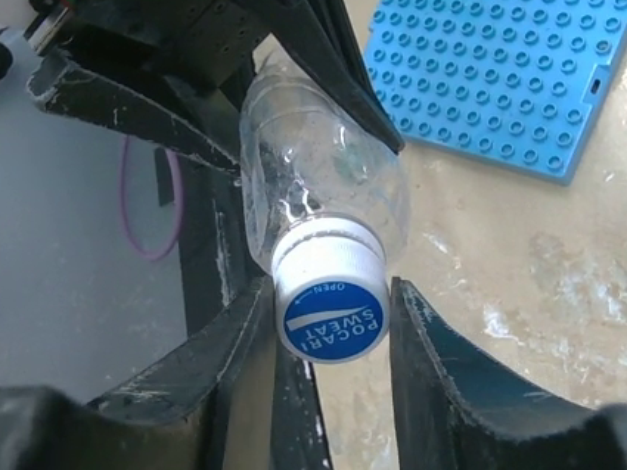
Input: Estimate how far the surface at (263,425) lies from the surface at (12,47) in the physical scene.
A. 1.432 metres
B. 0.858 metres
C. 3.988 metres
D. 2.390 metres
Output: B
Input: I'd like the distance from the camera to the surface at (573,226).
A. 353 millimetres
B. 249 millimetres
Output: A
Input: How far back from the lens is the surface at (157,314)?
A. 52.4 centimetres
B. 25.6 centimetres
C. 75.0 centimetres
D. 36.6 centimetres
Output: A
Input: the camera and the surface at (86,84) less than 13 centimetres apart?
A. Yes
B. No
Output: B
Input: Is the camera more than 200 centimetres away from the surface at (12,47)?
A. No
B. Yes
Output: A
